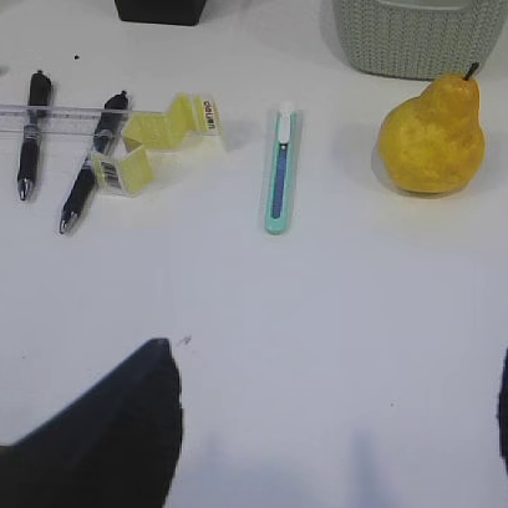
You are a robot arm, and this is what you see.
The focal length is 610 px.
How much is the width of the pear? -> ~70 mm
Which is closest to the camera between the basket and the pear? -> The pear
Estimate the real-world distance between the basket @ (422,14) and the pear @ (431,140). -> ~120 mm
